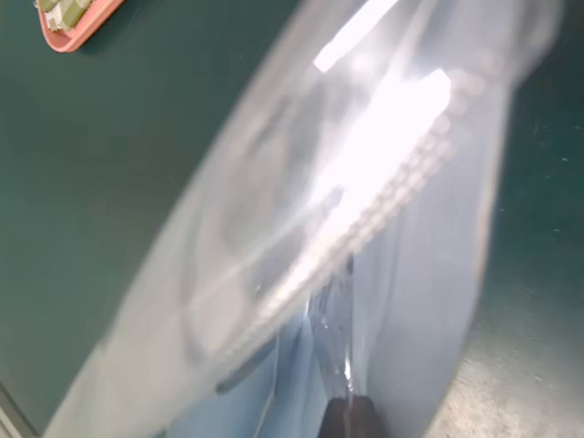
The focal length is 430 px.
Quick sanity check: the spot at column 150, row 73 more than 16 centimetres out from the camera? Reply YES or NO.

YES.

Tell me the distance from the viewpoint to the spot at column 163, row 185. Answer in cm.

33.1 centimetres.

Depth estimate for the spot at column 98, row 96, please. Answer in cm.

37.6 centimetres.

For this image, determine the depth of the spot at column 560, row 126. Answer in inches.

6.6 inches.

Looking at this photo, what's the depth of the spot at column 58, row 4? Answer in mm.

369 millimetres.

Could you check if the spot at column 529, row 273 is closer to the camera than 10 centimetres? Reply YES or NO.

NO.

